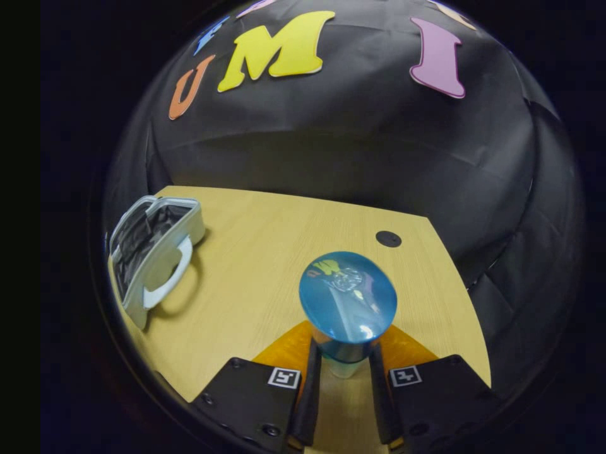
I'd like to know which is nearer the camera: pixel 225,183 or pixel 326,272. Format: JSON
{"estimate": "pixel 326,272"}

Find the depth of pixel 383,227. Answer in millimeters. Format: JSON
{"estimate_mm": 469}

Straight-line distance, pixel 274,358 to pixel 484,241 (millimeters)? Format: JSON
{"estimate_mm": 876}

Tell me the distance from the viewpoint to pixel 274,358. Answer in millimeters. Format: JSON
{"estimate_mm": 81}

Between pixel 394,151 and pixel 484,241, which is nearer the lens? Format: JSON
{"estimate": "pixel 394,151"}

